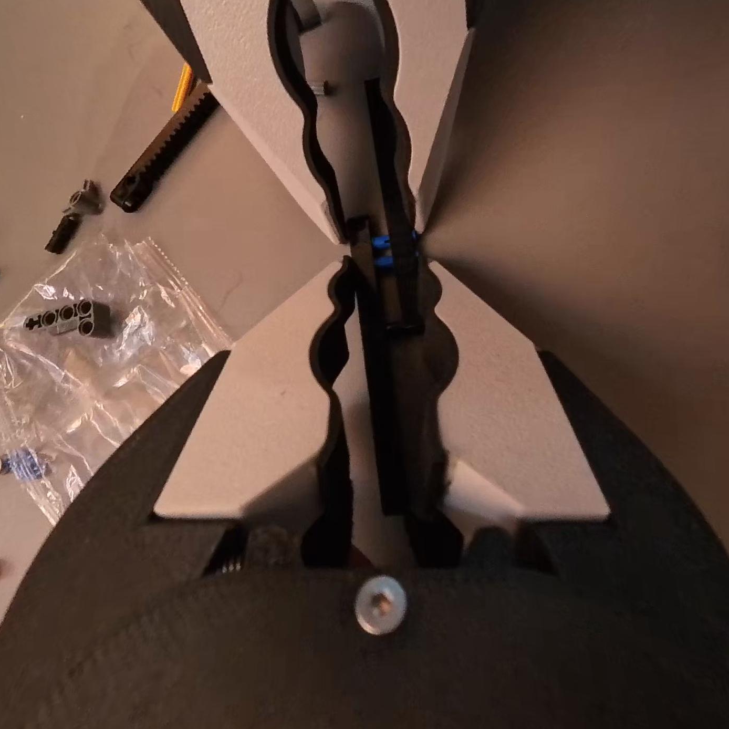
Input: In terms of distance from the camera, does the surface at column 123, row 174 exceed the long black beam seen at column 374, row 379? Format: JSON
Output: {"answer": true}
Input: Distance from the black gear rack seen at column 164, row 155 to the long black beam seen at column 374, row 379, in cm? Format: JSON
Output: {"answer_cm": 12.7}
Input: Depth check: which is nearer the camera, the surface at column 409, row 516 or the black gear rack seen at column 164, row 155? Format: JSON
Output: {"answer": "surface at column 409, row 516"}
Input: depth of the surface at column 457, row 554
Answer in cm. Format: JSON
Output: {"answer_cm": 14.2}
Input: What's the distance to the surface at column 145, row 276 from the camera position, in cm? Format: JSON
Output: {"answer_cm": 16.9}
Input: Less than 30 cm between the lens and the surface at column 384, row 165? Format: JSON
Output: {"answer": true}
